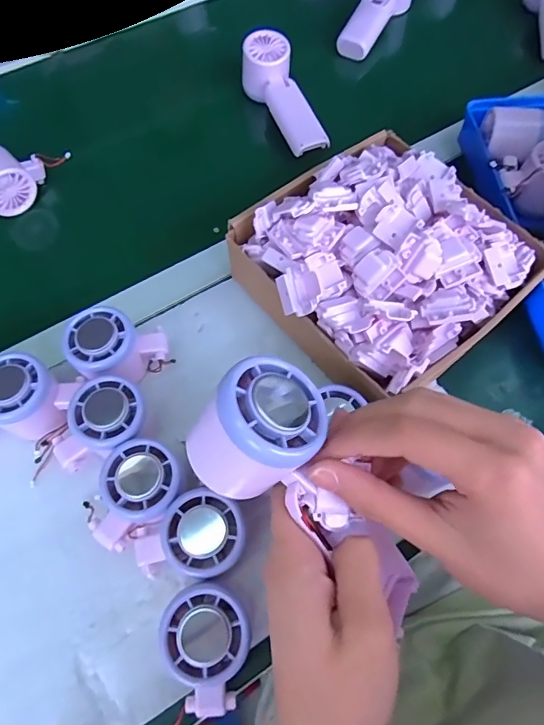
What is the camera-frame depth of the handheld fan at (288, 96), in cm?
53.2
